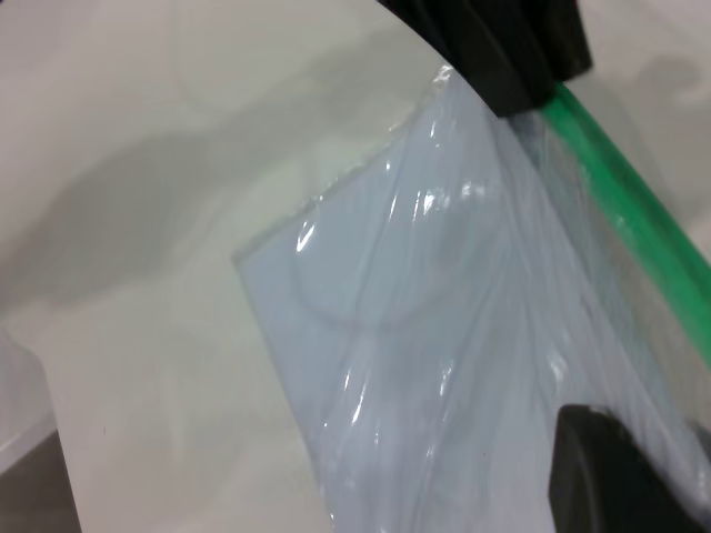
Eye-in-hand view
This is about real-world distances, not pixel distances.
The point at column 248, row 87 lies at a distance from the point at column 229, row 383 of about 201 mm.
The image puts the point at column 248, row 87 at a depth of 451 mm.
Of the two, the point at column 229, row 383 and the point at column 290, row 39, the farther is the point at column 290, row 39.
In terms of distance to the camera, between the point at column 309, row 26 and the point at column 202, row 413 the larger belongs to the point at column 309, row 26.
The estimated depth of the point at column 221, row 82 from the camera is 466 mm.
The point at column 222, row 31 appears at a camera distance of 486 mm.
The segment joining the point at column 221, row 82 and the point at column 222, row 31 has a length of 46 mm.
